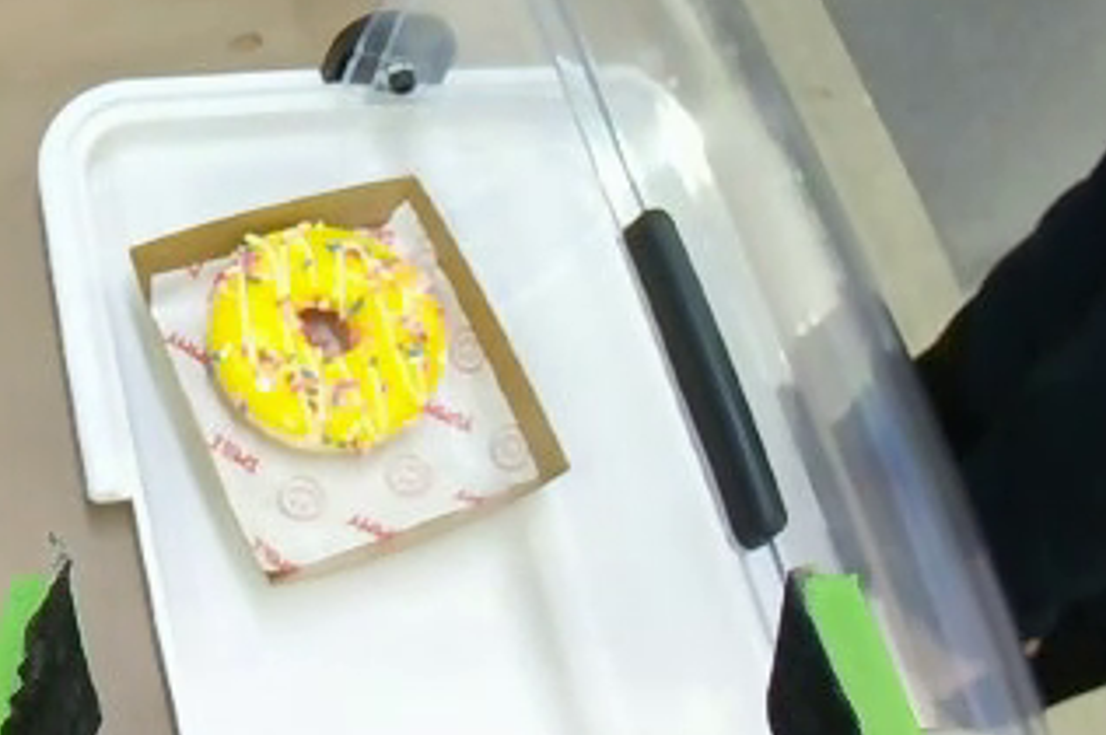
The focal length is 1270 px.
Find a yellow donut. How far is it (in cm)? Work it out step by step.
Position in the image: (320, 313)
Edge pixels: (208, 337), (442, 337)
Apparent span = 442 - 208 = 234 px
True span ~ 9.2 cm
Distance = focal length * true span / apparent span = 1270 * 9.2 / 234 = 49.9 cm
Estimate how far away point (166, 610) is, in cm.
42.9
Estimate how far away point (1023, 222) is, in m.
2.066
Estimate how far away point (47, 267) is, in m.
0.500
